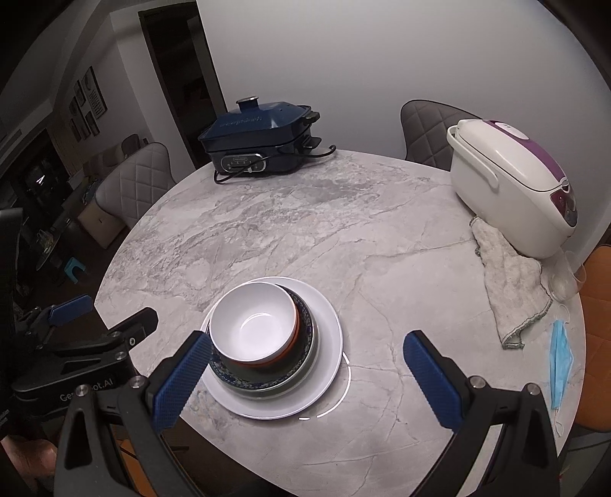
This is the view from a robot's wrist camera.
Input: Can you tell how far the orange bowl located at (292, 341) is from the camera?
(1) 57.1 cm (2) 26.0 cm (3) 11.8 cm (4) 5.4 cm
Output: 2
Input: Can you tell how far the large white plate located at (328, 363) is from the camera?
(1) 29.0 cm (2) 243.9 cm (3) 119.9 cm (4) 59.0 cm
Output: 1
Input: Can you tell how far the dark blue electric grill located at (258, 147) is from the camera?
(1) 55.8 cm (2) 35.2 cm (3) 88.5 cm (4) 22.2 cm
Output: 1
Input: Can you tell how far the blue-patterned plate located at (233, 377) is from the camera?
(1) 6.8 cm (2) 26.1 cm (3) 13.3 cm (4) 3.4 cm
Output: 2
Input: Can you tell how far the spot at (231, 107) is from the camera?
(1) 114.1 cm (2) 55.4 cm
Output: 1
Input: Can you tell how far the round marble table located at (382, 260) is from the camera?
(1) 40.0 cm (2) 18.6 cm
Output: 1
